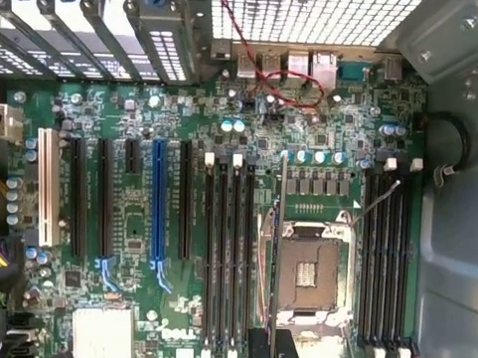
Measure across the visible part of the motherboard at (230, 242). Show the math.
Physical span ≈ 30.6 cm
Endpoints: (25, 255), (419, 231)
Span in pixels = √((419 - 25)² + (255 - 231)²) = 395 px
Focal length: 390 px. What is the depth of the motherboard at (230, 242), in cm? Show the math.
Depth = focal length · physical span / span in pixels = 390 · 30.6 / 395 = 30.2 cm
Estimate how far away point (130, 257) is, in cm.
30.5
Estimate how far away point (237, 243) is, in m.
0.30
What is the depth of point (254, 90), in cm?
26.9
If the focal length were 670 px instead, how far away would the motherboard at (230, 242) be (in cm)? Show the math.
Depth = focal length · physical span / span in pixels = 670 · 30.6 / 395 = 51.9 cm
